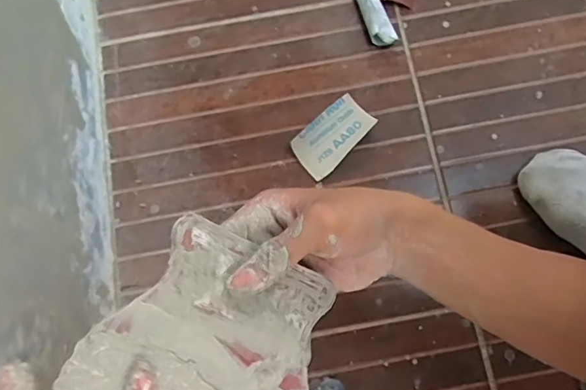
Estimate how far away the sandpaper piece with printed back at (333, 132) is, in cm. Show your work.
Edges: (302, 166), (361, 107)
Physical span ≈ 10.0 cm
Apparent span = √((361 − 302)² + (166 − 107)²) = 83 px
Focal length ≈ 500 px
Distance from the camera = focal length × physical span / apparent span = 500 × 10.0 / 83 = 60.2 cm
